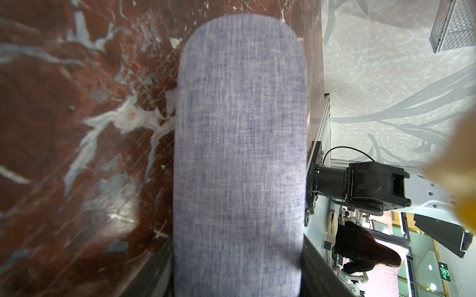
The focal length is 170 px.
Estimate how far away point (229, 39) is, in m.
0.07
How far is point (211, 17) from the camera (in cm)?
11.1
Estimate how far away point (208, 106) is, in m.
0.07
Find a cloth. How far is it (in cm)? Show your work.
Pixel: (240, 158)
Edge pixels: (174, 154), (306, 157)
Apparent size = √((306 - 174)² + (157 - 154)²) = 132 px
Actual size ≈ 5.9 cm
Depth = focal length × actual size / apparent size = 170 × 5.9 / 132 = 7.6 cm
